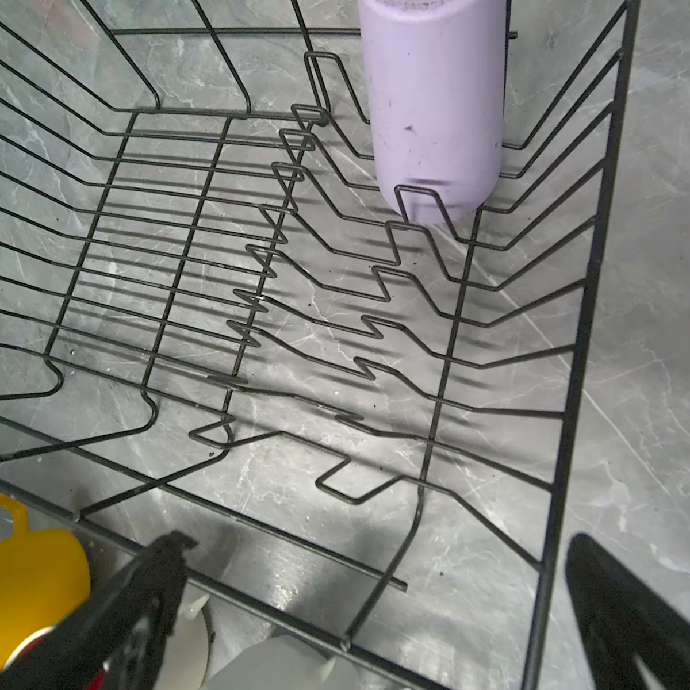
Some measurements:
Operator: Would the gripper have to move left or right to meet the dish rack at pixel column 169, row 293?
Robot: Left.
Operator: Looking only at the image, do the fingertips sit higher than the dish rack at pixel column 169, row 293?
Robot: No.
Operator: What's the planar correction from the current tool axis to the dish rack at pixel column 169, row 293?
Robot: 16.8cm left; 3.3cm down.
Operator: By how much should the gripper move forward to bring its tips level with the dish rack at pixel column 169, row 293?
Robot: 25.0cm.
